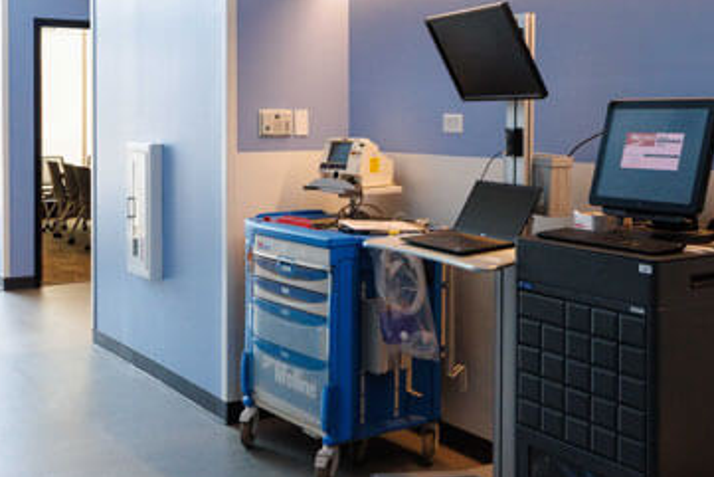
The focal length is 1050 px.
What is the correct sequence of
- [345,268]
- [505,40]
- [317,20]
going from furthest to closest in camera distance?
[317,20]
[345,268]
[505,40]

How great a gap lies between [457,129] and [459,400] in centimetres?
112

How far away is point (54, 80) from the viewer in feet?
38.2

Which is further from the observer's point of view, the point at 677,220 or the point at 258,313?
the point at 258,313

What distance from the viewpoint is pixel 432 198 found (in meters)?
4.43

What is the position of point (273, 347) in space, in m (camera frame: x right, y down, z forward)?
(-0.34, 0.45, 4.32)

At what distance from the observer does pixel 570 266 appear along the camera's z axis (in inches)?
112

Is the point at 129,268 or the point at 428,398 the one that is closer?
the point at 428,398

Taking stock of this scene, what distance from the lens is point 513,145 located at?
349 centimetres

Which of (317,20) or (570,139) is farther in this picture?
(317,20)

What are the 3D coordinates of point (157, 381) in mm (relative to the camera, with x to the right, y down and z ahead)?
(-1045, 744, 5483)

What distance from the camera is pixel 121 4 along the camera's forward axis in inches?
228

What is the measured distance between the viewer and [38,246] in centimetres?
828

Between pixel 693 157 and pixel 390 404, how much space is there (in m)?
1.75

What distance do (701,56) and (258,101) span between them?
207 cm

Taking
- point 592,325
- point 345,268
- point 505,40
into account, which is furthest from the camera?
point 345,268

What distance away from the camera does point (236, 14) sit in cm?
464

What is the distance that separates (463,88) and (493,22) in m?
0.36

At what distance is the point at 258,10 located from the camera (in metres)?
4.68

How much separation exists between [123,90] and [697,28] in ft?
11.2

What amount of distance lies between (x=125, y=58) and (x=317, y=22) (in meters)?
1.42

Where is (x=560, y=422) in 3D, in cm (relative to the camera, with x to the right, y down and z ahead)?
(56, 51, 291)

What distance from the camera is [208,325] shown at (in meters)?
4.96
